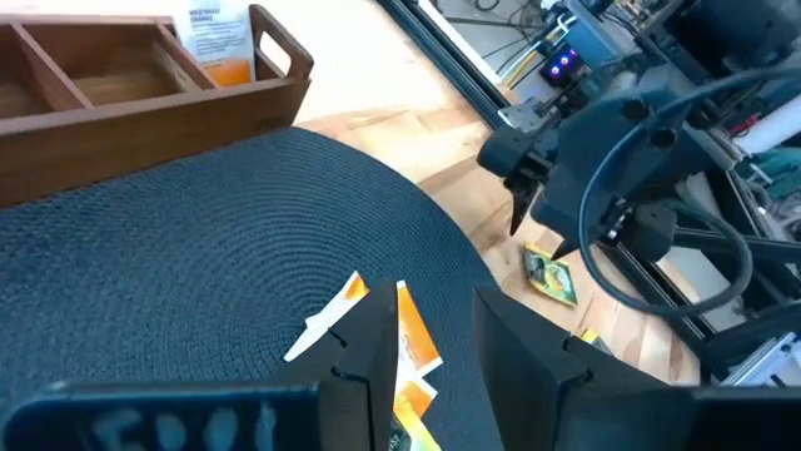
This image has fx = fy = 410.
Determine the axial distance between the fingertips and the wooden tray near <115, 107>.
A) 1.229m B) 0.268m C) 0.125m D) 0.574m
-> C
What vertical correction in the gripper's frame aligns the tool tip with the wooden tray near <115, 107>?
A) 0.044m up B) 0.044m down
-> A
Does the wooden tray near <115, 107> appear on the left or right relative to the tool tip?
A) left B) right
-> A
